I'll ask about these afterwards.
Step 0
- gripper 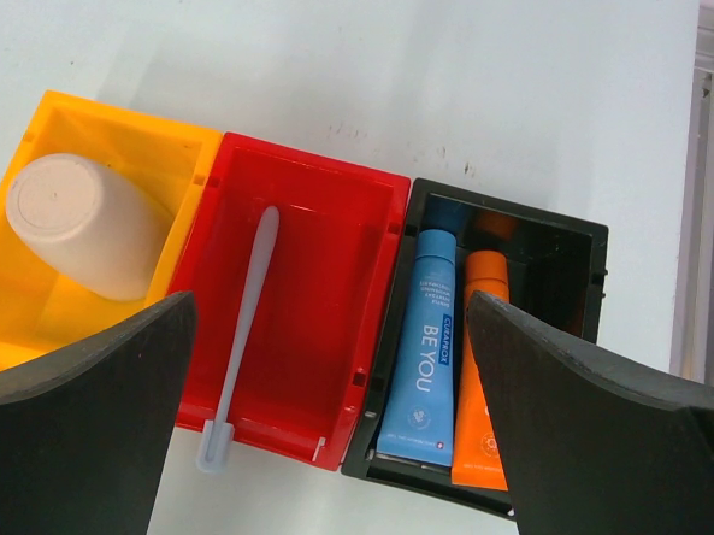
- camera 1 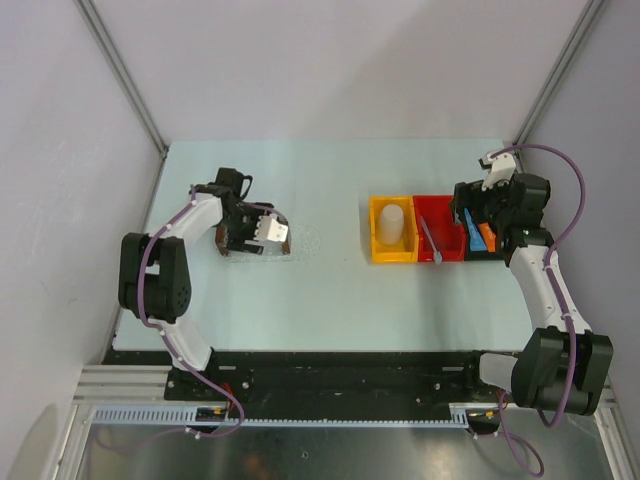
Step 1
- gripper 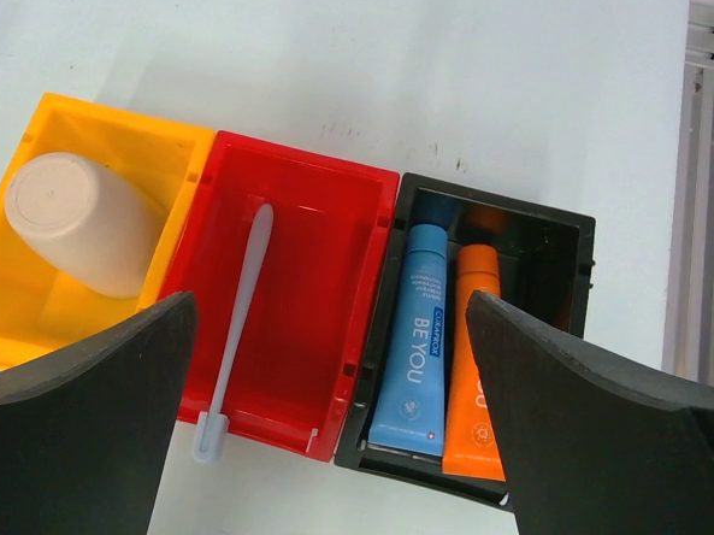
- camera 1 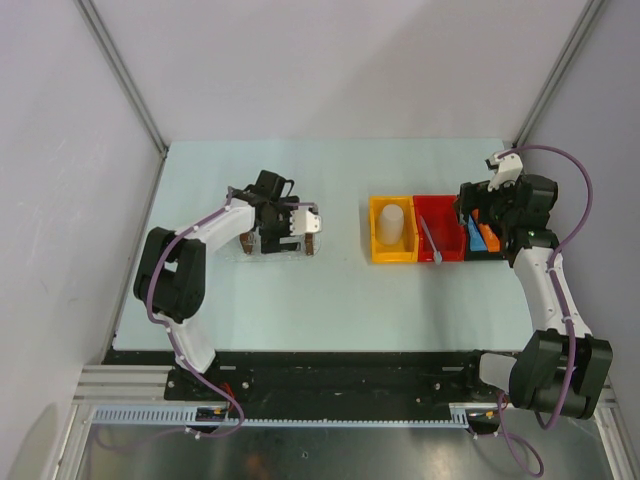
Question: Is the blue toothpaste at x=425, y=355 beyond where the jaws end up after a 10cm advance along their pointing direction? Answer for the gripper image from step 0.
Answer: No.

